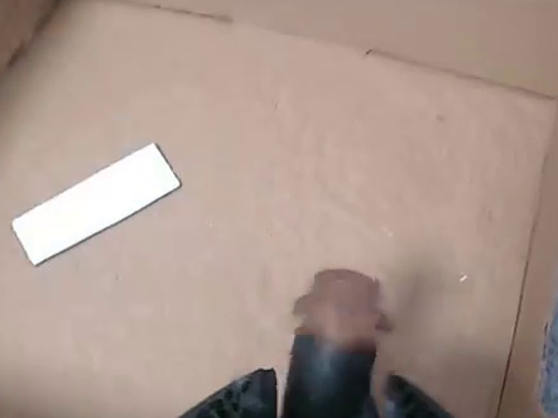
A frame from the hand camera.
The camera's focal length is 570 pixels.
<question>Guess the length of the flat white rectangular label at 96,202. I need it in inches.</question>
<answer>2.0 in</answer>
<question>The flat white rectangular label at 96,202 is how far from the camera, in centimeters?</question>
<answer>18.1 cm</answer>
